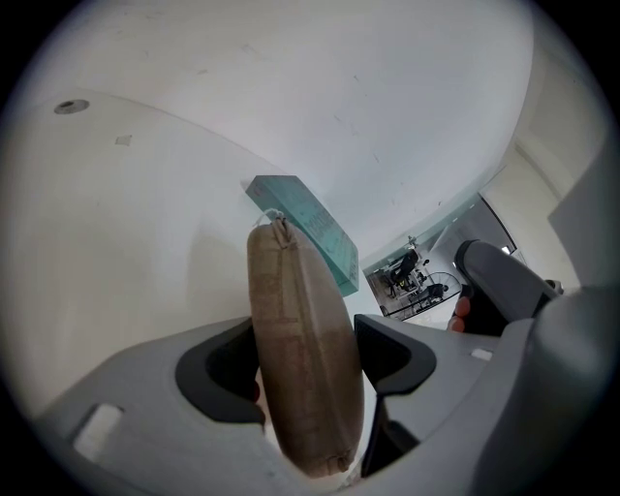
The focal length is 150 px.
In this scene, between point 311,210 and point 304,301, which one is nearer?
point 304,301

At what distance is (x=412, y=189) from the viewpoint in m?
0.73

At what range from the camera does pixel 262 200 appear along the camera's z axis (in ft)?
0.72

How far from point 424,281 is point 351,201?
399.7 cm

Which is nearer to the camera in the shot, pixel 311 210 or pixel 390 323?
pixel 390 323

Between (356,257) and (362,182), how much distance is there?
385 millimetres

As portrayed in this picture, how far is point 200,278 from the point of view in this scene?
11.1 centimetres

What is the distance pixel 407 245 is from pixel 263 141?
1.56 m

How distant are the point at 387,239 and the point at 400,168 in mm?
933

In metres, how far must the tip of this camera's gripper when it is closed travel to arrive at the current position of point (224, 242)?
0.12

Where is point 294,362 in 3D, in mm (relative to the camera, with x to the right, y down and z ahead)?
(-9, 71, 73)

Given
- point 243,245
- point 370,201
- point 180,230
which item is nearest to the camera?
point 180,230

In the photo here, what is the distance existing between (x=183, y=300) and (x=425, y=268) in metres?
4.67

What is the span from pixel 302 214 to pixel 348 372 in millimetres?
219

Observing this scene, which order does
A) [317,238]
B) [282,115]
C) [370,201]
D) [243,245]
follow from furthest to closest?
[370,201] > [282,115] > [317,238] > [243,245]

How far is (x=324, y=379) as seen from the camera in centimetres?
7.0

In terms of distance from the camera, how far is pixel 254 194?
21.9 centimetres

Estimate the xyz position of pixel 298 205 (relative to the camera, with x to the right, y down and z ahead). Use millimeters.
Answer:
(-18, -68, 255)

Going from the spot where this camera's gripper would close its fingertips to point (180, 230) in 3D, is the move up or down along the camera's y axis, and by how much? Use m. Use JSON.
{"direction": "up", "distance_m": 0.068}

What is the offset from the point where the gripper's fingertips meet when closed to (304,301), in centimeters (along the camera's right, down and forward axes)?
(-1.1, -1.8, -2.3)

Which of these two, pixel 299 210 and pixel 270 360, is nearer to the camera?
pixel 270 360

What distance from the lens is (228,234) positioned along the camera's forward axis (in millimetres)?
160

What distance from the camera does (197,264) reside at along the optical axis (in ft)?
0.38

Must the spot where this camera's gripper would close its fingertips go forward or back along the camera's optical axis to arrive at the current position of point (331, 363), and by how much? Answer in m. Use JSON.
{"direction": "back", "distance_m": 0.034}

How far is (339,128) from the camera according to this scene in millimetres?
341

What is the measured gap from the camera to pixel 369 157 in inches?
18.04

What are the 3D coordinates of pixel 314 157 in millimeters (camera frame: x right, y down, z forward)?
(16, -261, 402)
